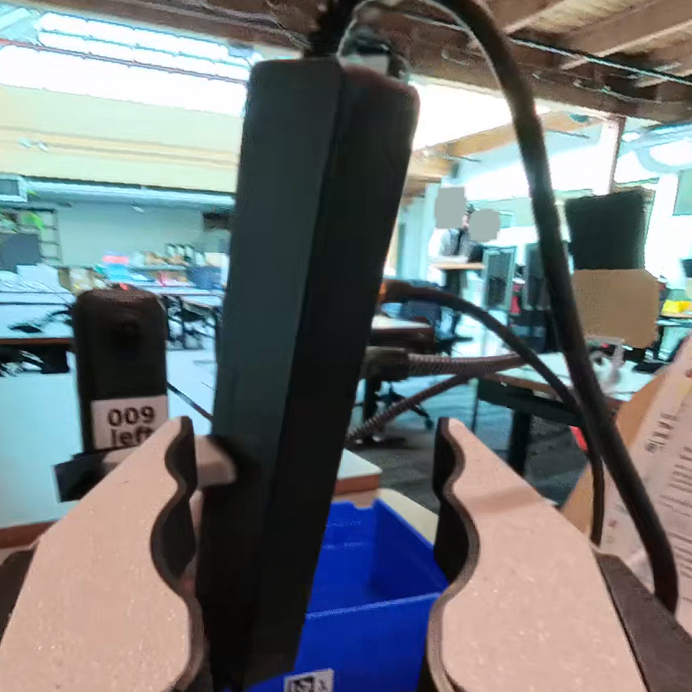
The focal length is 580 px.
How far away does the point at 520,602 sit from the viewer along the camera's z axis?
0.252 feet

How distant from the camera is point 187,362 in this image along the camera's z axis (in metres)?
2.125

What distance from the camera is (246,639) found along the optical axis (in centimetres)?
15.8

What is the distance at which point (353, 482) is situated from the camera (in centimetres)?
94.6

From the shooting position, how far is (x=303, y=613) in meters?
0.167

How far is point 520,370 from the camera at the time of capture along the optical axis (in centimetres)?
232.1

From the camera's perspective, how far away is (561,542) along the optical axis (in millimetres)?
89
